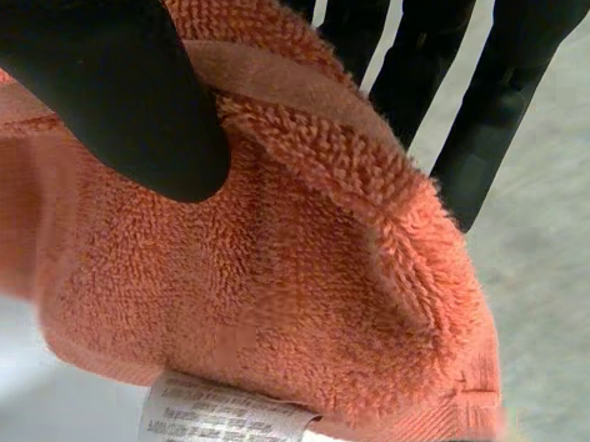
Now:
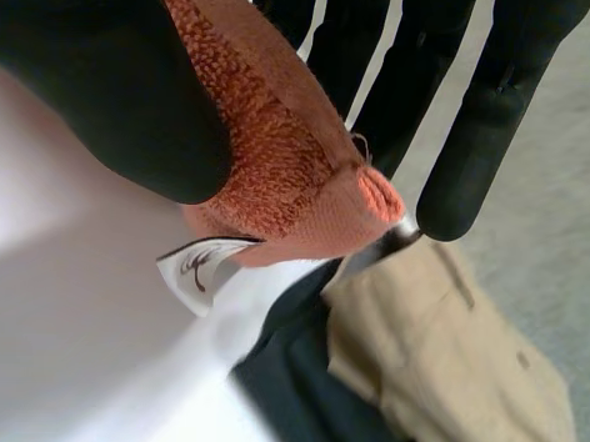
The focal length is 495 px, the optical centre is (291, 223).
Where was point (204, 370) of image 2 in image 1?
out of view
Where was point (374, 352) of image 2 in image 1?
out of view
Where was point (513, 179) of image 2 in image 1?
[559, 318]
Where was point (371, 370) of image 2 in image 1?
out of view
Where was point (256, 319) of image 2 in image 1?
out of view
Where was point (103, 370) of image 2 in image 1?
out of view
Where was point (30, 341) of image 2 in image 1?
out of view
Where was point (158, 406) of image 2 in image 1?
out of view
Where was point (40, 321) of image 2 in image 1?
out of view
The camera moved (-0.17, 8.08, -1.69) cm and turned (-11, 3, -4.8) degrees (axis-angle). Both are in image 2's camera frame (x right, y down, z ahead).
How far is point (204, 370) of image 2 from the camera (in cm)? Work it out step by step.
In image 1: out of view, so can't triangulate
Estimated depth ~ 29.2 cm
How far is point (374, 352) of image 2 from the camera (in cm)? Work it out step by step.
In image 1: out of view, so can't triangulate
Estimated depth ~ 27.7 cm
